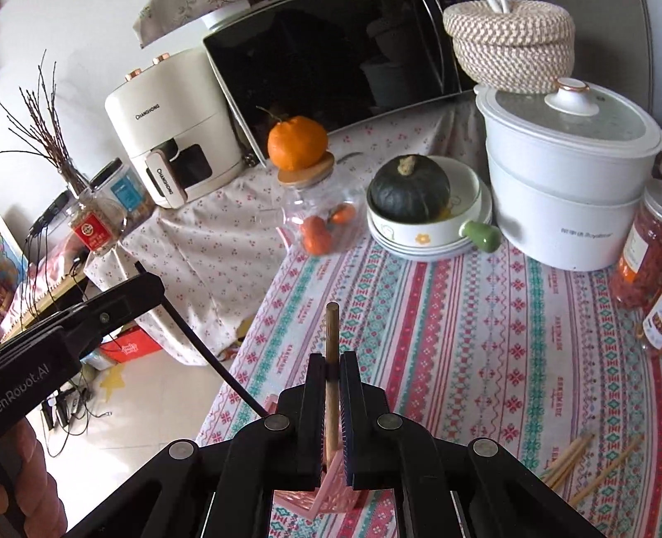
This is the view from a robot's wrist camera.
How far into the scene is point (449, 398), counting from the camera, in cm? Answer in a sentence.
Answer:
I'd estimate 26.4cm.
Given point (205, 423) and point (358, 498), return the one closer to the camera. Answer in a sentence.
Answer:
Point (358, 498) is closest.
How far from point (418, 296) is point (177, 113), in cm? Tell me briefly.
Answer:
Looks like 50.8cm.
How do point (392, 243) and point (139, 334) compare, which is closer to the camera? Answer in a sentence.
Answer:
The nearer one is point (392, 243).
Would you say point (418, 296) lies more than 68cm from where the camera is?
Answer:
No.
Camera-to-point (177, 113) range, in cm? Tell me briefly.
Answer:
Looks like 43.7cm.
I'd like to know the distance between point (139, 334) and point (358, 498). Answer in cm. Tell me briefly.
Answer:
~86.6cm
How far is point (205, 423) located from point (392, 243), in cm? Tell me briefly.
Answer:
Somewhere around 33.2cm.
